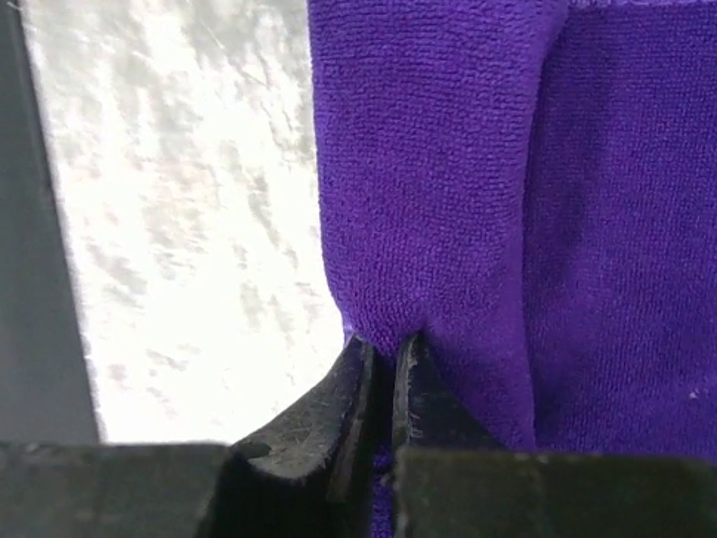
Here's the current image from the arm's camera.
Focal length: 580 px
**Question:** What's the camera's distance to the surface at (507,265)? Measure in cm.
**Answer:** Roughly 12 centimetres.

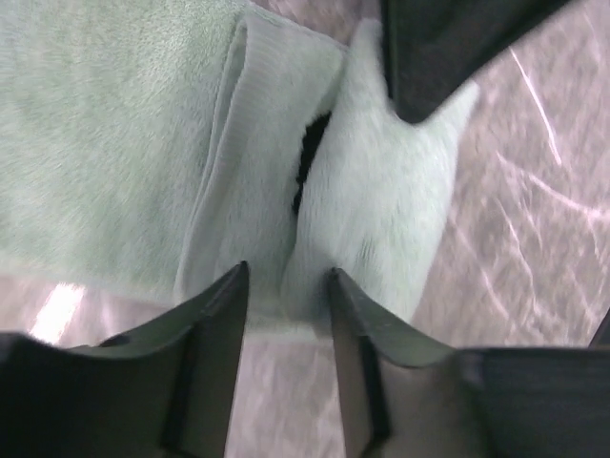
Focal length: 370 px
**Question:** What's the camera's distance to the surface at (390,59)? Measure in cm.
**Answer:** Roughly 14 centimetres.

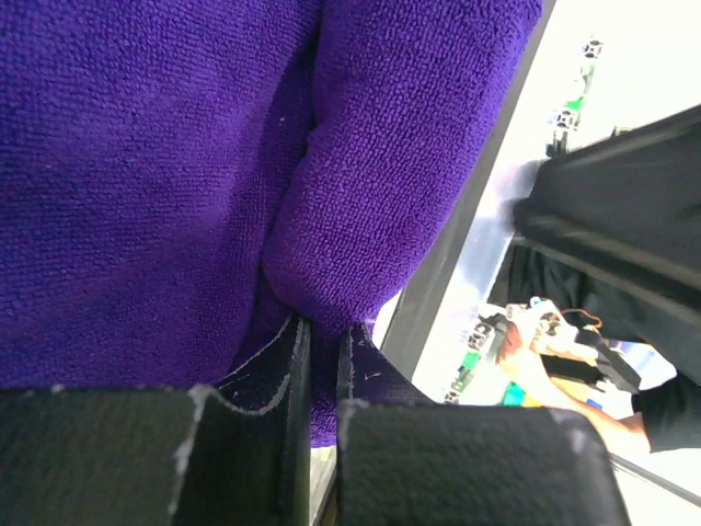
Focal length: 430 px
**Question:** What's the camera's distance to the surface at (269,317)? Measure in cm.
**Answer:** Roughly 14 centimetres.

